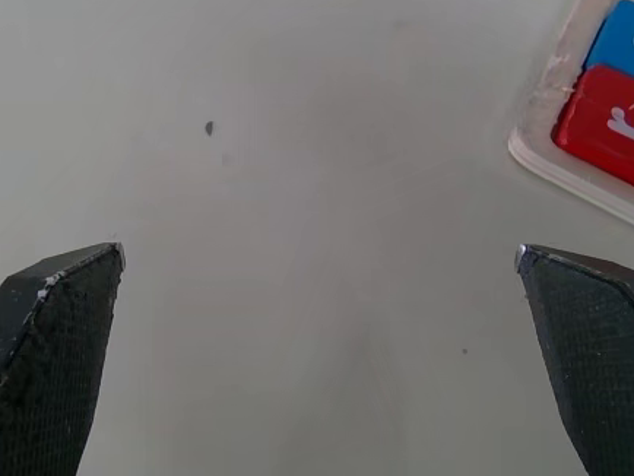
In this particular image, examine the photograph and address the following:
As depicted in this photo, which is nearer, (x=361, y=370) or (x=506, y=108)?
(x=361, y=370)

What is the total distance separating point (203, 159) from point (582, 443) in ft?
0.34

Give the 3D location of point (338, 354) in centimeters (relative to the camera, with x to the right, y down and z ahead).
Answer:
(0.4, 2.5, 12.8)

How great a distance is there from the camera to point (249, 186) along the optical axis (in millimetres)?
145

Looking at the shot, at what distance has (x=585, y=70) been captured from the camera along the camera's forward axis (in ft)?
0.58

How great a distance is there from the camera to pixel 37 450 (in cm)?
6.5

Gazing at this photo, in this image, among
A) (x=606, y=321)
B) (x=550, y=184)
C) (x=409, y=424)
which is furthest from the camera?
(x=550, y=184)

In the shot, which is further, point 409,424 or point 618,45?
point 618,45

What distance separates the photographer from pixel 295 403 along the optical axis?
0.393 feet

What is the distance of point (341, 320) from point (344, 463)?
31 millimetres

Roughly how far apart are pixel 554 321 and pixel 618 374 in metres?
0.02

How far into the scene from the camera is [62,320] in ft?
0.24

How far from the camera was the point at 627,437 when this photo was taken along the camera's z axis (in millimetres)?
75

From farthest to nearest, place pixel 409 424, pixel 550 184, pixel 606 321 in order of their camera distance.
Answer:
pixel 550 184
pixel 409 424
pixel 606 321

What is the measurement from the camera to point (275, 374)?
12.2 centimetres

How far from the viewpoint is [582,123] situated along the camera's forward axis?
16.1 centimetres

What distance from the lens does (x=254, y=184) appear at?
14.6cm

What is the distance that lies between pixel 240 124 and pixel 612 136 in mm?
100

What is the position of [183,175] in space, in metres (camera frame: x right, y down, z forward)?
(-0.034, -0.016, 0.144)

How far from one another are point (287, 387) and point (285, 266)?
0.095 ft

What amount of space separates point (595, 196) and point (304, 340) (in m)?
0.09

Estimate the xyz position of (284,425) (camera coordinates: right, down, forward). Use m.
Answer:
(-0.007, 0.038, 0.117)

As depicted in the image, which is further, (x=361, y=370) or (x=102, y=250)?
(x=361, y=370)
